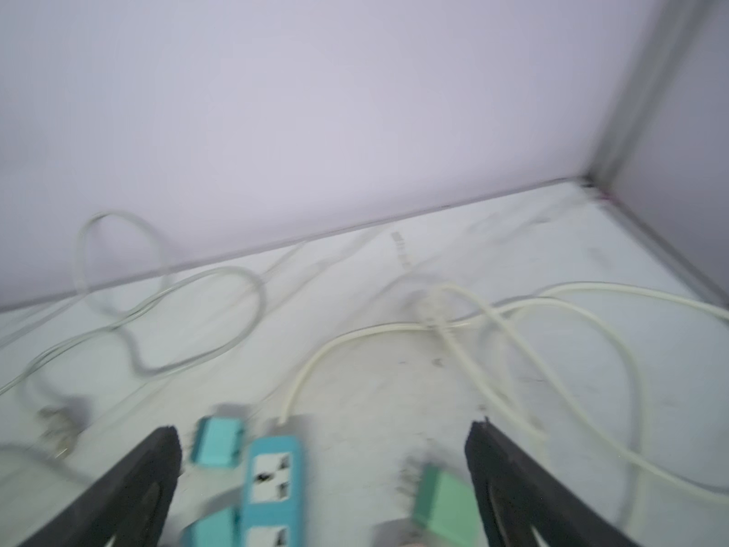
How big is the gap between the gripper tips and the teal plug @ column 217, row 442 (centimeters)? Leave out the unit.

26.0

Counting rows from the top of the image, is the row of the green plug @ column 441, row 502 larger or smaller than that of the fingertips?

Larger

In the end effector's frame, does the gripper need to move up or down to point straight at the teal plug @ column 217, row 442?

down

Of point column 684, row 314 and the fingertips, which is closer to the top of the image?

Point column 684, row 314

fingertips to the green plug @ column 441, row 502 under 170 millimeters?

No

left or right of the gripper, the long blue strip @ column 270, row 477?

left

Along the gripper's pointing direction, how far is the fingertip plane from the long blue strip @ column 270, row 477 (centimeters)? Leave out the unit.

10.2

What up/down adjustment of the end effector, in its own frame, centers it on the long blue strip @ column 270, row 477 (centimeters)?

19.3 down

